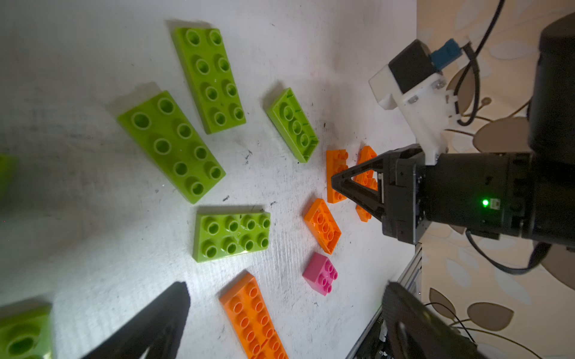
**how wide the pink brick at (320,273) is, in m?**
I'd estimate 0.036 m.

